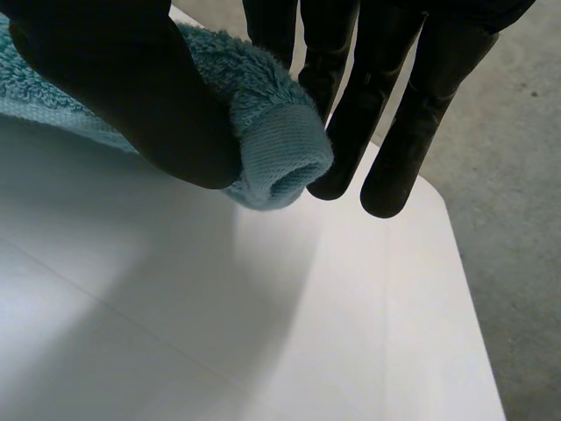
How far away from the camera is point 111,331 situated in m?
0.173

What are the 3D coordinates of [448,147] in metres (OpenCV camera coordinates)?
(0.308, -0.108, 0.619)

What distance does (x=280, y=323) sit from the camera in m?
0.231

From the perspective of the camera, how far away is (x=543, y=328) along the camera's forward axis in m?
0.750

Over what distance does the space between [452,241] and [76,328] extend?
493 millimetres

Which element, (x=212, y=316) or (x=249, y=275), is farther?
(x=249, y=275)

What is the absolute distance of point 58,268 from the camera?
181 mm

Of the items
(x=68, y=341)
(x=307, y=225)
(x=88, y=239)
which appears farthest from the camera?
(x=307, y=225)

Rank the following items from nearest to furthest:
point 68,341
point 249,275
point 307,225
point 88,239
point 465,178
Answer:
point 68,341 → point 88,239 → point 249,275 → point 307,225 → point 465,178

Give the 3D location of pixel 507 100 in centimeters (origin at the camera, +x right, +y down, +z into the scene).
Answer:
(37.5, -17.5, 55.7)

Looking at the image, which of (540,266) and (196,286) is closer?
(196,286)

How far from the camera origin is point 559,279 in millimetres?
682

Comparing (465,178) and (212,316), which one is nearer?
(212,316)

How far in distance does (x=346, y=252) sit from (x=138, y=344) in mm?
210

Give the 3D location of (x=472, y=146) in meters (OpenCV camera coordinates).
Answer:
(0.344, -0.109, 0.606)

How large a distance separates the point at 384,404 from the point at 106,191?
237mm

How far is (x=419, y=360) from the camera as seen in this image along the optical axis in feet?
0.916

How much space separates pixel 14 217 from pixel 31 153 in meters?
0.058

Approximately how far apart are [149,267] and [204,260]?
0.039 metres

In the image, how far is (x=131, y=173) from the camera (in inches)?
10.31

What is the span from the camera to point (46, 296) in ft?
0.552

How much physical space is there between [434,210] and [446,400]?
1.138 feet

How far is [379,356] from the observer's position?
0.257m
